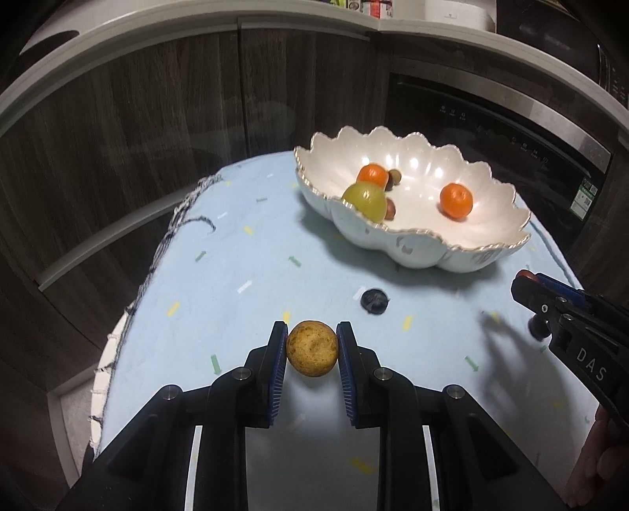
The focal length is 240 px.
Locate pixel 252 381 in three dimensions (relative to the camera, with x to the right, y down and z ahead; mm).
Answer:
(-19, 37, 71)

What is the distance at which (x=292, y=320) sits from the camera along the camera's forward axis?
0.593ft

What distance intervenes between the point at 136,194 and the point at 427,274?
0.494 meters

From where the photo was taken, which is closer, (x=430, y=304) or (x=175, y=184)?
(x=430, y=304)

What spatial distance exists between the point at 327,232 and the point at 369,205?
0.180ft

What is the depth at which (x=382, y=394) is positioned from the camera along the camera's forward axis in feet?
0.222

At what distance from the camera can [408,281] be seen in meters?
0.207

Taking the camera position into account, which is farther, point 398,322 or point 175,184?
point 175,184

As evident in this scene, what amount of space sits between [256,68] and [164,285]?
43.1 cm

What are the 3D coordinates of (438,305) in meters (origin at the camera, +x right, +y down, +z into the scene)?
(0.111, 0.033, 0.188)

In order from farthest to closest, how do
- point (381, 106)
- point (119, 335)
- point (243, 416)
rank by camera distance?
point (381, 106), point (119, 335), point (243, 416)

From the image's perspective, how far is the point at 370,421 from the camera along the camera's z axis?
0.062 metres

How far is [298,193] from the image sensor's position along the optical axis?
0.305m

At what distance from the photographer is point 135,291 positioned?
0.472m

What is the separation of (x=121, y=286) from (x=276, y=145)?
1.613 feet

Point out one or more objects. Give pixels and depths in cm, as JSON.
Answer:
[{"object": "speckled yellow fruit", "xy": [311, 348], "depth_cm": 10.3}, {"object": "blue worktop cloth", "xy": [220, 275], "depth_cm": 20.7}]

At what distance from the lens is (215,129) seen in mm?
389

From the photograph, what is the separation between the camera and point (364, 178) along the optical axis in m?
0.263
